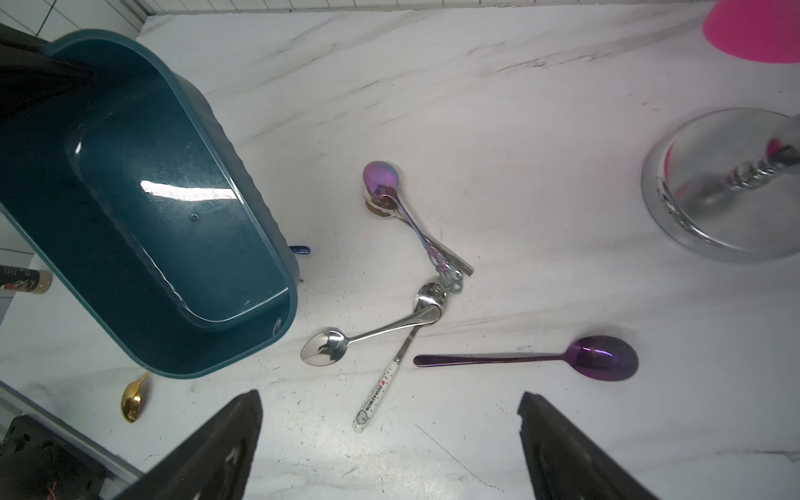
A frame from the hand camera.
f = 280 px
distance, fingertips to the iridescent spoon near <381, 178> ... 30.3 centimetres
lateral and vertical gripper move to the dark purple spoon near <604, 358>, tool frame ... Right 19.8 centimetres / down 11.1 centimetres
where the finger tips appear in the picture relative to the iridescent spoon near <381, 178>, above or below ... Below
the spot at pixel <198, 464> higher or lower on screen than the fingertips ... Lower
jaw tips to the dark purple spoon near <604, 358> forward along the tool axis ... 12.9 centimetres
